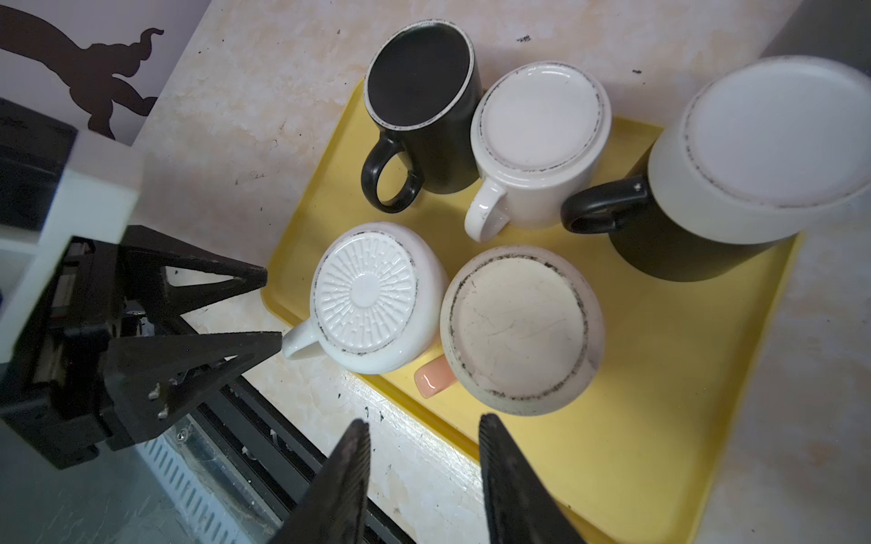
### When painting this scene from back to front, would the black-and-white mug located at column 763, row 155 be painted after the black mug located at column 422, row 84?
yes

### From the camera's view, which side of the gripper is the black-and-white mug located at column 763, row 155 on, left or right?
right

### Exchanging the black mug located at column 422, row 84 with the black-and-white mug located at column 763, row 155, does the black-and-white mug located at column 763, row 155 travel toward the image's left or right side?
left

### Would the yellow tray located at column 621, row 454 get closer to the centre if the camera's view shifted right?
yes

